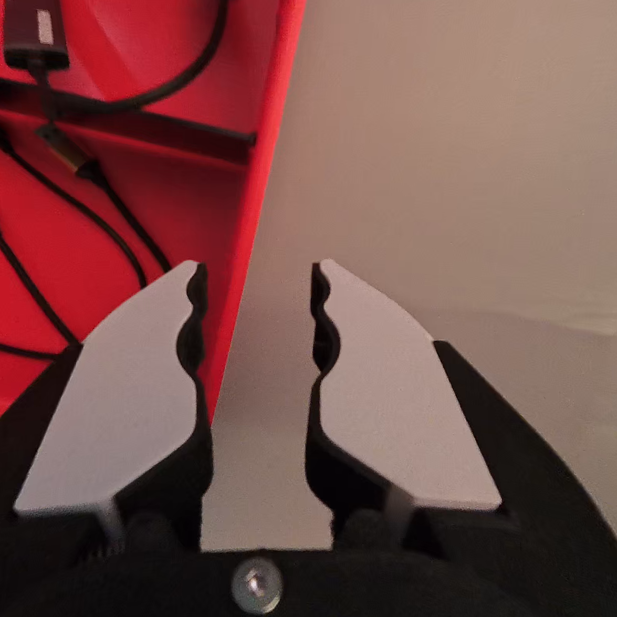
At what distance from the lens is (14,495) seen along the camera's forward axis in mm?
61

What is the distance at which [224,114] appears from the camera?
0.213 meters

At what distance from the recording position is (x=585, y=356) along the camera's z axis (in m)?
0.259

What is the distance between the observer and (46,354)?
226 millimetres

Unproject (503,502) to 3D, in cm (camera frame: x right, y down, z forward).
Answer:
(2.8, 2.9, 6.8)

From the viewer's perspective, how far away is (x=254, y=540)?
0.871ft

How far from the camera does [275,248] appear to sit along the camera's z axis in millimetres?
233

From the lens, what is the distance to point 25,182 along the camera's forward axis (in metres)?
0.213

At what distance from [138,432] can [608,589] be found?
7.0cm

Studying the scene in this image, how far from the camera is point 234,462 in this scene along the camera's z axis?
25.6 cm

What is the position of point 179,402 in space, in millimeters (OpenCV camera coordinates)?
(-25, 17, 78)

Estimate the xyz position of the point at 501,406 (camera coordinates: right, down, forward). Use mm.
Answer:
(35, 18, 84)

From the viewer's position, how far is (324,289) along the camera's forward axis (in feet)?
0.384

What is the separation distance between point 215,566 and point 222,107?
0.701 feet
